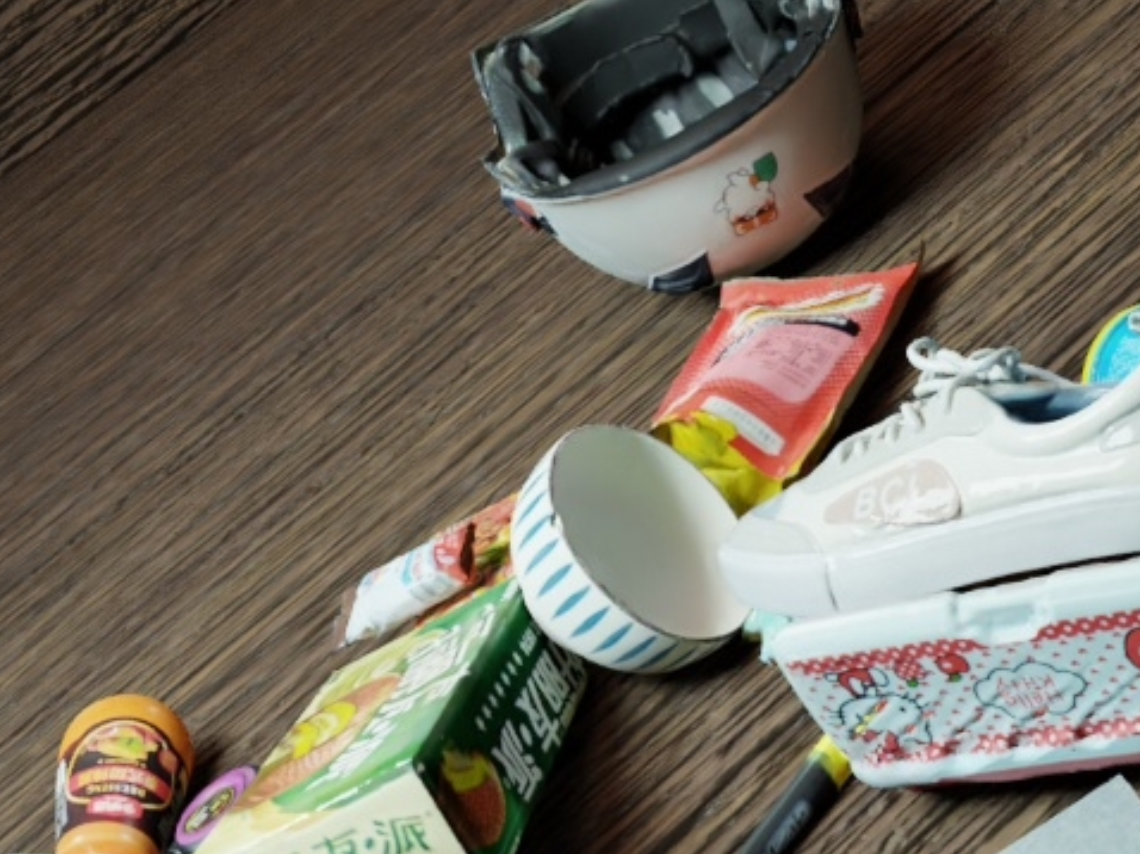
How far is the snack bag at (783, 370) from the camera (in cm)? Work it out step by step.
Endpoints: (863, 272), (736, 511)
Actual size ~ 13.7 cm
Apparent size = sqrt((863 - 736)**2 + (511 - 272)**2) = 271 px
Focal length ~ 2190 px
Distance = focal length * actual size / apparent size = 2190 * 13.7 / 271 = 110.7 cm
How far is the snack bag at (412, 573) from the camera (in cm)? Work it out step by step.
Endpoints: (346, 620), (504, 534)
Actual size ~ 8.9 cm
Apparent size = sqrt((504 - 346)**2 + (620 - 534)**2) = 180 px
Distance = focal length * actual size / apparent size = 2190 * 8.9 / 180 = 108.3 cm
